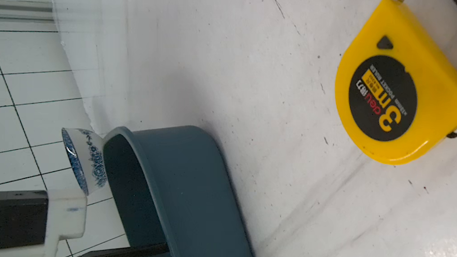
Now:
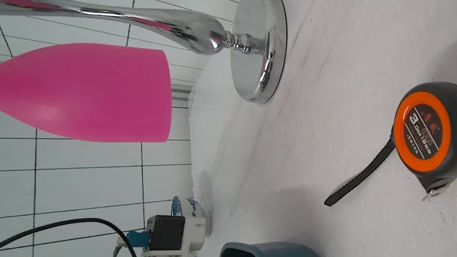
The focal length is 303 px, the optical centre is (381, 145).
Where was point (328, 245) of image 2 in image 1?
[214, 117]
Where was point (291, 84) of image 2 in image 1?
out of view
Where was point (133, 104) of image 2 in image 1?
out of view
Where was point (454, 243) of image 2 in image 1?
[310, 53]
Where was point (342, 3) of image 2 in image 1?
out of view
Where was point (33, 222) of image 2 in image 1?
out of view
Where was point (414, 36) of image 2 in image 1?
out of view
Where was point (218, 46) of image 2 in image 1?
out of view
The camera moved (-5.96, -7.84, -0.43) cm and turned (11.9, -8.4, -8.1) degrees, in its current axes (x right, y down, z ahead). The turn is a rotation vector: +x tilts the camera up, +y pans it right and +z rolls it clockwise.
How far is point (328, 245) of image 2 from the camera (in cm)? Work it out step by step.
Match in image 1: (214, 117)
Lens distortion: small, but non-square pixels can throw off triangulation
Depth ≈ 31.5 cm
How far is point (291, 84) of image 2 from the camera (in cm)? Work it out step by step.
Match in image 1: out of view, so can't triangulate
Depth ≈ 37.3 cm
